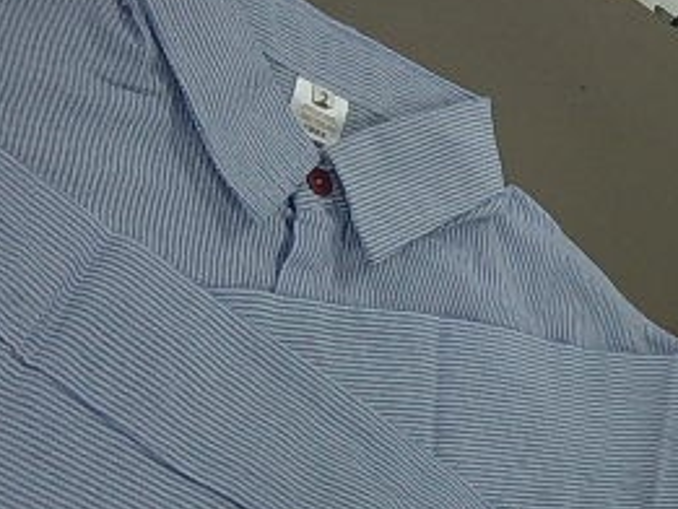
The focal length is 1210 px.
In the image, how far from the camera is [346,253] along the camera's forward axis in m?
0.51

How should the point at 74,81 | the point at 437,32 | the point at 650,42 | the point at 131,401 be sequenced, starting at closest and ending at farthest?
the point at 131,401 < the point at 74,81 < the point at 437,32 < the point at 650,42

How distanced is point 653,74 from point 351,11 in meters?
0.22

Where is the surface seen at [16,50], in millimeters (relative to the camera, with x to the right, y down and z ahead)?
(-110, -70, 449)

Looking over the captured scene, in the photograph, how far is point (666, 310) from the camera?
629 mm

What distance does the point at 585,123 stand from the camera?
2.070 feet

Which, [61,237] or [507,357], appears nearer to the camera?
[61,237]

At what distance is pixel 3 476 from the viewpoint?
1.296 ft

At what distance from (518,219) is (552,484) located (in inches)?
5.06

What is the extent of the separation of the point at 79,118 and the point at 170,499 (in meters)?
0.14

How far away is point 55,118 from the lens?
0.45 meters

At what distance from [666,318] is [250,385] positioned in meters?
0.27

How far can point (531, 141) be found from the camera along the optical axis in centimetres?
60.1

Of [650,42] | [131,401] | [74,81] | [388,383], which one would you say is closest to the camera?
[131,401]

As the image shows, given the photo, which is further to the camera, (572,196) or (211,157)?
(572,196)

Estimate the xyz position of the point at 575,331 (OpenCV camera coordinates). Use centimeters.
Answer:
(11.5, 3.7, 58.0)

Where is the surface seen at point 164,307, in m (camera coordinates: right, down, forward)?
(-0.061, 0.019, 0.445)

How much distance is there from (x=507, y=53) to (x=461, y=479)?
225 millimetres

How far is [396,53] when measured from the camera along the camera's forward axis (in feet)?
1.83

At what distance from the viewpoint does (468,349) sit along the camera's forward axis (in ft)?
1.73

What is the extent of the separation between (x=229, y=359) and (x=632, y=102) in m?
0.31

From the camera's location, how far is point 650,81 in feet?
2.22

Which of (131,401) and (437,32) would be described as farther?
(437,32)
